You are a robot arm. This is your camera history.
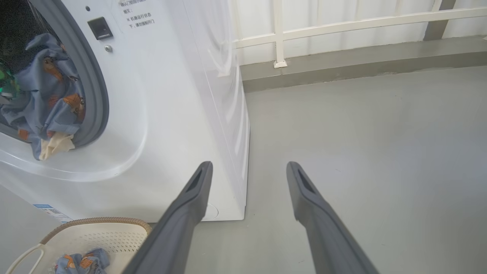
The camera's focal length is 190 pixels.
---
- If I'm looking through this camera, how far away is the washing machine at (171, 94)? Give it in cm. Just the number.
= 23
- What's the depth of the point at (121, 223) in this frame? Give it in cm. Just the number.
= 36
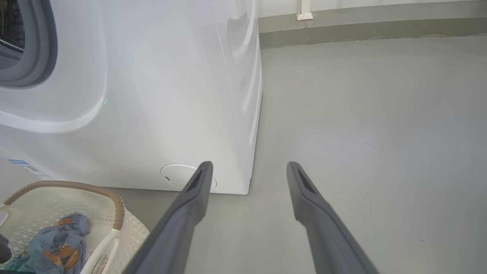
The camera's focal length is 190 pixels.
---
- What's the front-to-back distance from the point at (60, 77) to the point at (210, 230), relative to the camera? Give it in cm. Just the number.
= 11
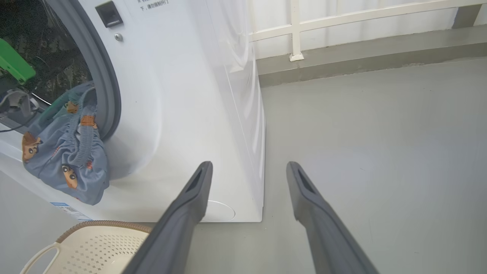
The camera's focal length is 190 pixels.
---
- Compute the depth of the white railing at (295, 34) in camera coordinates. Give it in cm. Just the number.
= 82
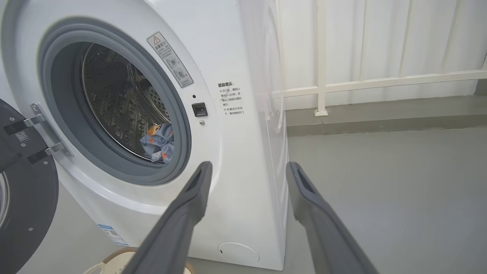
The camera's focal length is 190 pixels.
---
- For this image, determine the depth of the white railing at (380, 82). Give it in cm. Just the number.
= 85
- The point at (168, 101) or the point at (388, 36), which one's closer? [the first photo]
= point at (168, 101)
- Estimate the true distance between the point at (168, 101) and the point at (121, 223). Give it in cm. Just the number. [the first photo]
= 29
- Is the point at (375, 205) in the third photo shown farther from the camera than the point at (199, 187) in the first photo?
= yes
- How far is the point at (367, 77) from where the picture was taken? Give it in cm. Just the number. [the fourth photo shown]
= 87
